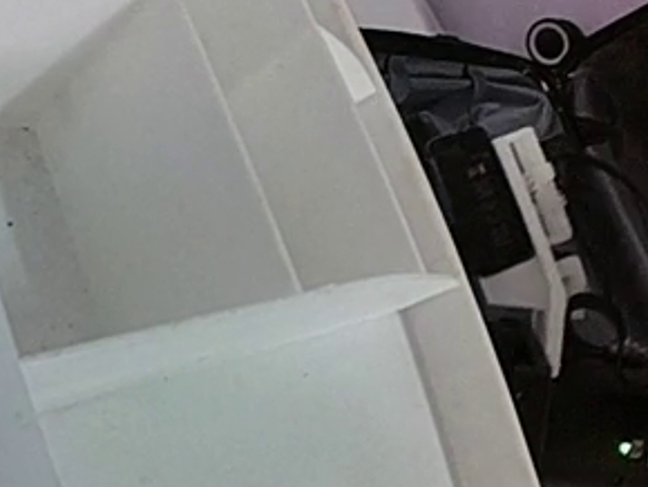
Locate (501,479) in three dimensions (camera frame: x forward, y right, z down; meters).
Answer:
(0.250, 0.063, 0.078)

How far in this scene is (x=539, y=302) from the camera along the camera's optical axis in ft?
0.905

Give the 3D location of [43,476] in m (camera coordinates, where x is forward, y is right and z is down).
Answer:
(0.088, -0.035, 0.029)

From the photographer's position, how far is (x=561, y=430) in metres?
0.270

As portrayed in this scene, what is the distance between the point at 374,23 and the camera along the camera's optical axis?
75.8 centimetres

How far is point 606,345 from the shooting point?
0.277 metres

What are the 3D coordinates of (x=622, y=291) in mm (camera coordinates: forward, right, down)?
(715, 294, 39)

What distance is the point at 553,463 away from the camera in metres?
0.270

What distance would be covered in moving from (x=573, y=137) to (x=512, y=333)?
20.20 inches

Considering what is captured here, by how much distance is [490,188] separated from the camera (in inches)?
10.91

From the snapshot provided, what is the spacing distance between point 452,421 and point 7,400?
0.631 feet

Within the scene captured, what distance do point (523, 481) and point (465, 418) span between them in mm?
30

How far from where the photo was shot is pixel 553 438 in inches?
10.65

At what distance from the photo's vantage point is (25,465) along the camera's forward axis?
86 mm

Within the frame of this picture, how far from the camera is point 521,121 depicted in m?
0.736
